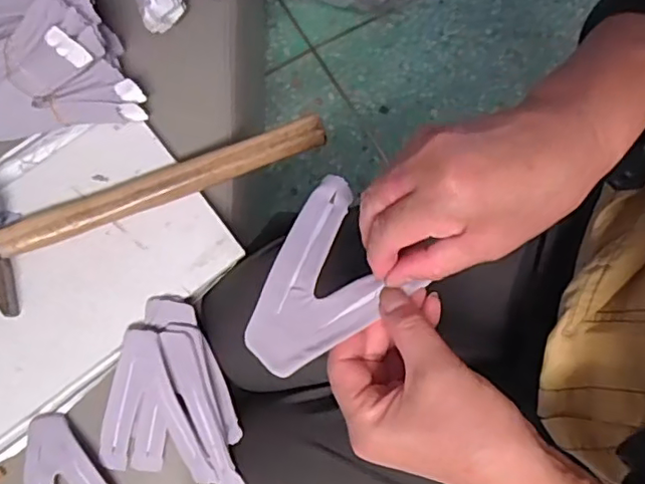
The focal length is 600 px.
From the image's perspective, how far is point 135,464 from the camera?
46.2 centimetres

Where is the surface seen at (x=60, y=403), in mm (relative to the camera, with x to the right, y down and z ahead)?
(-208, 129, 469)

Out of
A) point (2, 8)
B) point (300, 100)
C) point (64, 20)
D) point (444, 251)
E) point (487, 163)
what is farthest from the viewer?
point (300, 100)

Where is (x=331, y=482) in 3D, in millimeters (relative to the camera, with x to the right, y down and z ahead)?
(6, 173, 417)

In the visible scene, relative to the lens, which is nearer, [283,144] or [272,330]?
[272,330]

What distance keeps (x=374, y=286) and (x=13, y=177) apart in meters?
0.36

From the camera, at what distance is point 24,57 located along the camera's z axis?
18.17 inches

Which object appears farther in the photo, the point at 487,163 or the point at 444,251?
the point at 444,251

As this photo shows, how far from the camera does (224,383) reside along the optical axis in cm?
45.8

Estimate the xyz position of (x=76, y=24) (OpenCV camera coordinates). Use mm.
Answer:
(-182, -161, 458)

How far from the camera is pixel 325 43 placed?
101.0cm

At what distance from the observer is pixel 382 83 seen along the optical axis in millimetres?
991

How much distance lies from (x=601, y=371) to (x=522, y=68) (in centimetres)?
75.5

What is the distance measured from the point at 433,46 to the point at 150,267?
709mm

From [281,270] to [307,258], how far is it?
1.6 cm

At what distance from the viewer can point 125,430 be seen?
1.525 feet

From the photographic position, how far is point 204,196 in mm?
508

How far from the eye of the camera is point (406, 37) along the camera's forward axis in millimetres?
1017

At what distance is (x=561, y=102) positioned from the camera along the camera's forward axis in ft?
0.94

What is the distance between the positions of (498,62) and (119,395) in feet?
2.73

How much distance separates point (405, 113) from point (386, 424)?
76.5cm

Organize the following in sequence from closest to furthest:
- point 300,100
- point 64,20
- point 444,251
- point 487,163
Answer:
point 487,163
point 444,251
point 64,20
point 300,100

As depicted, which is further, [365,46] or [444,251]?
[365,46]
